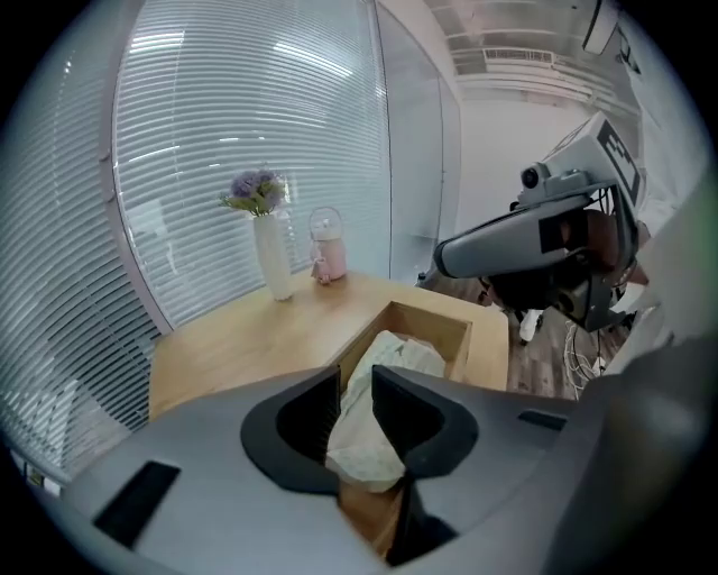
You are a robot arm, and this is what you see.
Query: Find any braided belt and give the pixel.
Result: Not visible.
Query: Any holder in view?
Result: Yes.
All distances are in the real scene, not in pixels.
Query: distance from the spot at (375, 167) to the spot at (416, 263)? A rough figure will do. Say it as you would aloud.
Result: Ninety-one centimetres.
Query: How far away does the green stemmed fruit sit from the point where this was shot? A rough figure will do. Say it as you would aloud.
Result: No green stemmed fruit in view.
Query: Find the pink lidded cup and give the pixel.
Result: (327, 254)
